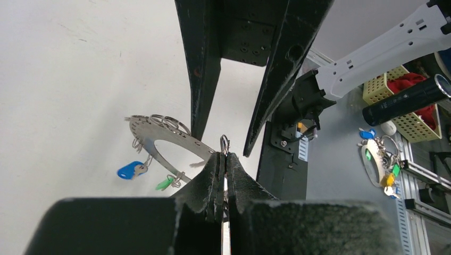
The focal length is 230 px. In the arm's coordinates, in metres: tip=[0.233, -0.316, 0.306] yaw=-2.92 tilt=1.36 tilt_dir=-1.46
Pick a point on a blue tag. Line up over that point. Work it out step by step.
Blue tag: at (126, 172)
Where the gripper would land: (153, 208)
Offset right in the picture ~ -0.050 m
Offset up in the picture ~ 0.053 m
Picture right, in the arm's axes = (cos(yaw), sin(yaw)) = (cos(-2.92), sin(-2.92)) = (-0.976, -0.220)
Picture up, in the arm's axes = (-sin(yaw), cos(yaw)) = (0.220, -0.976)
Move = offset right * picture right + offset up * picture up = -0.050 * (-0.976, -0.220) + 0.053 * (0.220, -0.976) = (0.060, -0.041) m
Goal = tip + move = (0.233, -0.316) + (0.060, -0.041) = (0.293, -0.357) m
Distance to move = sqrt(0.060**2 + (-0.041)**2) = 0.073 m
Already lined up (within 0.02 m)? 0.073 >= 0.02, so no
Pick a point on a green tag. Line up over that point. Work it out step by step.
Green tag: at (165, 183)
Where the gripper would land: (153, 208)
Offset right in the picture ~ 0.014 m
Offset up in the picture ~ 0.042 m
Picture right, in the arm's axes = (cos(yaw), sin(yaw)) = (cos(-2.92), sin(-2.92)) = (-0.976, -0.220)
Picture up, in the arm's axes = (-sin(yaw), cos(yaw)) = (0.220, -0.976)
Move = offset right * picture right + offset up * picture up = 0.014 * (-0.976, -0.220) + 0.042 * (0.220, -0.976) = (-0.004, -0.044) m
Goal = tip + move = (0.233, -0.316) + (-0.004, -0.044) = (0.229, -0.360) m
Distance to move = sqrt((-0.004)**2 + (-0.044)**2) = 0.044 m
Already lined up (within 0.02 m)? 0.044 >= 0.02, so no
